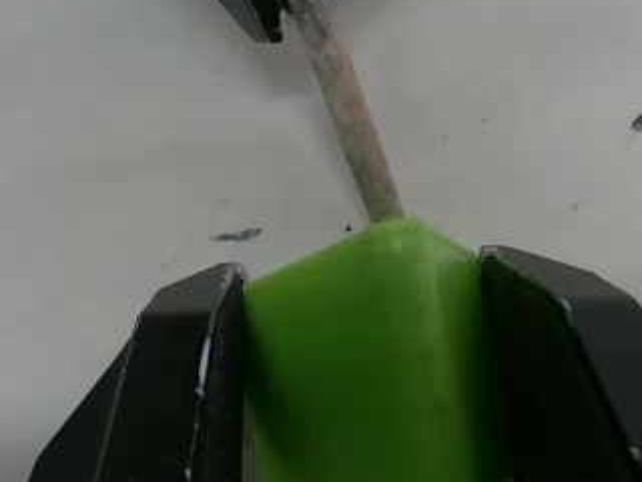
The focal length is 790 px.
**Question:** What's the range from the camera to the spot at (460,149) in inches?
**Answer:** 4.4 in

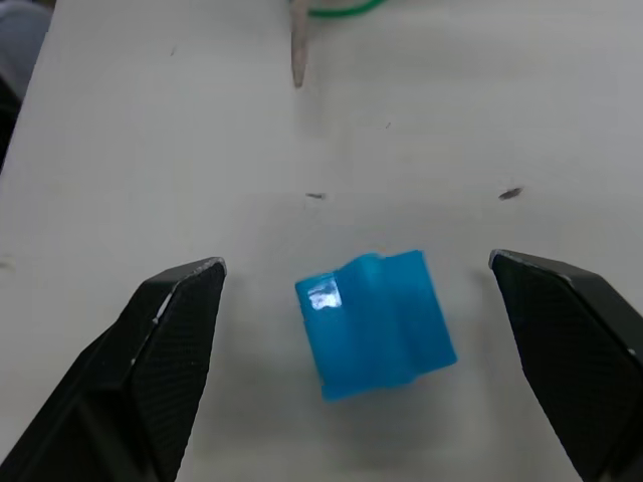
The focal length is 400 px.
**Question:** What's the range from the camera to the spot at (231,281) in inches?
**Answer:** 4.3 in

